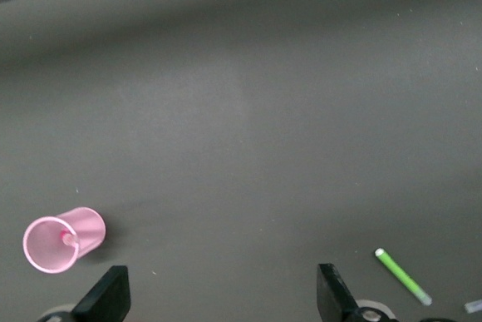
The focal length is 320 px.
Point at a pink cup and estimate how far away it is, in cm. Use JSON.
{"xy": [56, 240], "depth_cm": 55.5}
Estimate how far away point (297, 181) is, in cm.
57.5
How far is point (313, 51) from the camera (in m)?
0.56
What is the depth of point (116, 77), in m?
0.58
